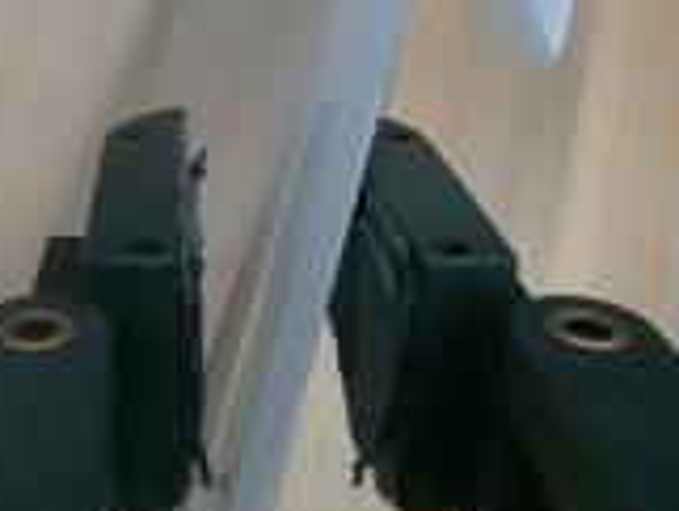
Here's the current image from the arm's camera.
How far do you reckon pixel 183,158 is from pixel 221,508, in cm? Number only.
3.7
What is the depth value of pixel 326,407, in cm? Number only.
18.1
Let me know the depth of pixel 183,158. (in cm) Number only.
10.1
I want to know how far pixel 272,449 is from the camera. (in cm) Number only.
9.2
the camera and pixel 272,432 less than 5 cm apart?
nope
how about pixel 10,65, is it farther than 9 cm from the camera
yep
